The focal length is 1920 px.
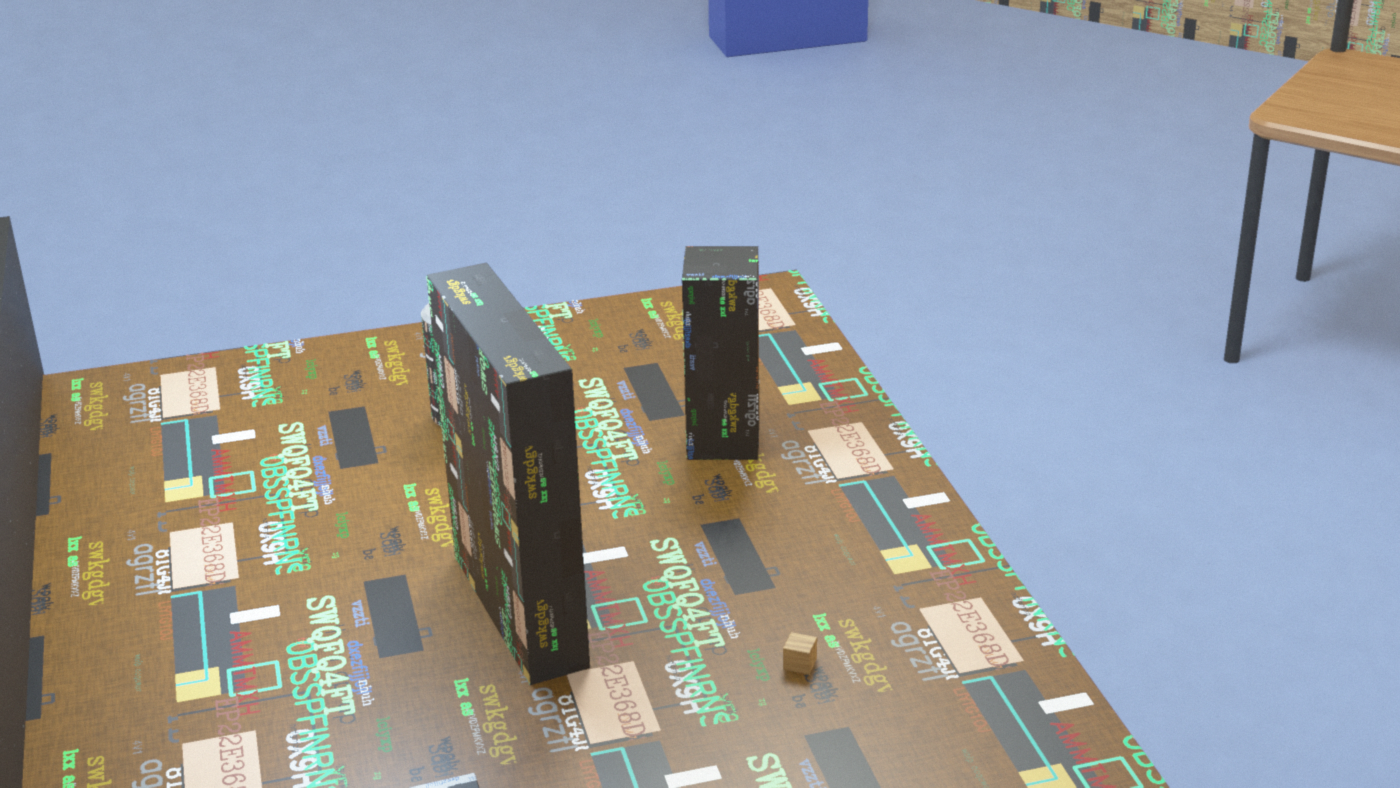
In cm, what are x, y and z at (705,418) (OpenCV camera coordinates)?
(0.5, 2.3, 181.2)

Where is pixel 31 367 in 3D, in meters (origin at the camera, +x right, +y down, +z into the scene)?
(-0.667, -0.026, 1.915)

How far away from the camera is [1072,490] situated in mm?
3064

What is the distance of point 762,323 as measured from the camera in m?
2.07

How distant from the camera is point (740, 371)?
1.78m

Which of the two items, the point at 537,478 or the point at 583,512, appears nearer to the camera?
the point at 537,478

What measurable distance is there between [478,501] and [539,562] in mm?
105

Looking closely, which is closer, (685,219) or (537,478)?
(537,478)

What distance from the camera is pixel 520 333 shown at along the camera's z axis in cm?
147.0

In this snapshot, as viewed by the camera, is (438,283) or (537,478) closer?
(537,478)

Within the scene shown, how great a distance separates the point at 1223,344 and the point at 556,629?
223.1 cm

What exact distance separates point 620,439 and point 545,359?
1.457 feet

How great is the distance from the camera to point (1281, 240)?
3839mm

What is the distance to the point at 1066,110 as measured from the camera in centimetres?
445.9

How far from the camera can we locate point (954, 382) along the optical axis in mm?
3371

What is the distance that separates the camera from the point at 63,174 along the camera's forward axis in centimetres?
424.6

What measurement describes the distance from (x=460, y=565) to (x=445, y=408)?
0.16 metres
